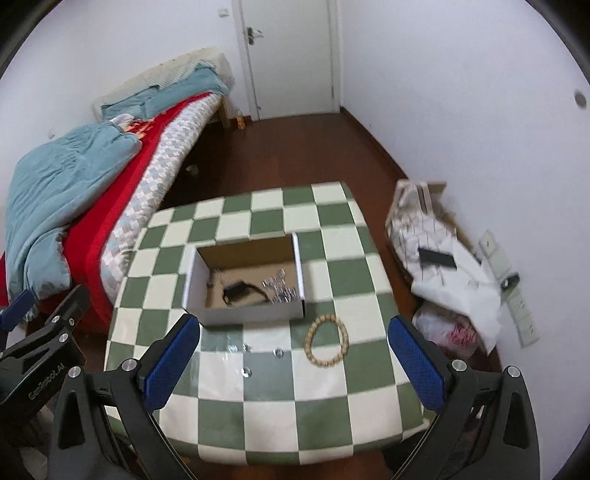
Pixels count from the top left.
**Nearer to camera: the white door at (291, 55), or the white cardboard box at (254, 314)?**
The white cardboard box

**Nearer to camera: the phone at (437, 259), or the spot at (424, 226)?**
The phone at (437, 259)

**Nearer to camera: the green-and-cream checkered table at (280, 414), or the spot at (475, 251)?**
The green-and-cream checkered table at (280, 414)

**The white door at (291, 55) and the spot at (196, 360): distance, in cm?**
About 234.8 cm

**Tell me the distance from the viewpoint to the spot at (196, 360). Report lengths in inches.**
About 12.5 in

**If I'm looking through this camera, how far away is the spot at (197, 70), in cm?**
About 142.7 cm

